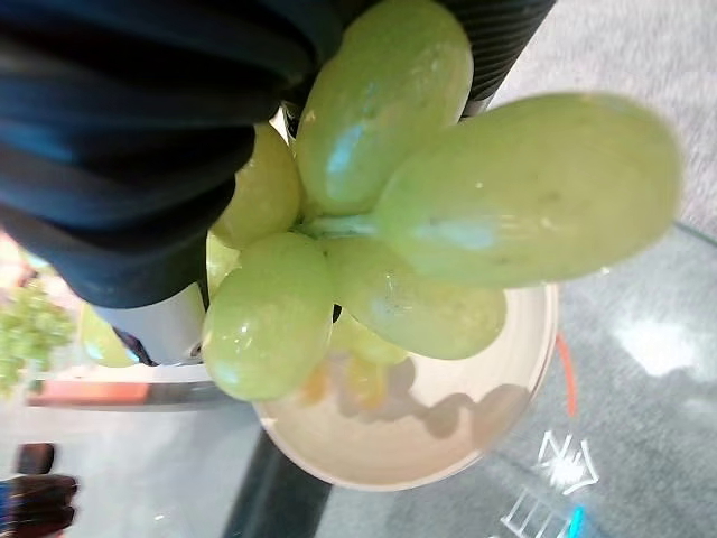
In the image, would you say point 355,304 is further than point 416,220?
Yes

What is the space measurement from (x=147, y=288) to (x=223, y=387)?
28 mm

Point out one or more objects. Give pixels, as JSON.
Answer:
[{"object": "plate", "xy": [448, 443]}, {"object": "grapes", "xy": [448, 224]}]

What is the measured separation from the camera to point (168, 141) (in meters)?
0.05

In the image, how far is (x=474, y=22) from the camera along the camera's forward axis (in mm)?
67

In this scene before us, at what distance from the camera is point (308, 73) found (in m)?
0.06

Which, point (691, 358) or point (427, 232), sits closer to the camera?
point (427, 232)

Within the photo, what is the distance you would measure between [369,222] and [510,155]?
3.1 centimetres

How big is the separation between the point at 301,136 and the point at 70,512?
0.47m

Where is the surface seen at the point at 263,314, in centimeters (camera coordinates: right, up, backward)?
(-1.7, -0.6, -7.9)

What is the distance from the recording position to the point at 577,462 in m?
0.47

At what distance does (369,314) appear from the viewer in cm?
9.0

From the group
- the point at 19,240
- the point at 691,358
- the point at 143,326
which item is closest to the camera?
the point at 19,240

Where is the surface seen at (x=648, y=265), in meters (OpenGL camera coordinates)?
(0.448, 0.034, -0.515)

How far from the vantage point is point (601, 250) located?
2.53 inches

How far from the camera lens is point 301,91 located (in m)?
0.07

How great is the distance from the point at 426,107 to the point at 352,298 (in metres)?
0.05

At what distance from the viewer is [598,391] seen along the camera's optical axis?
0.48 m
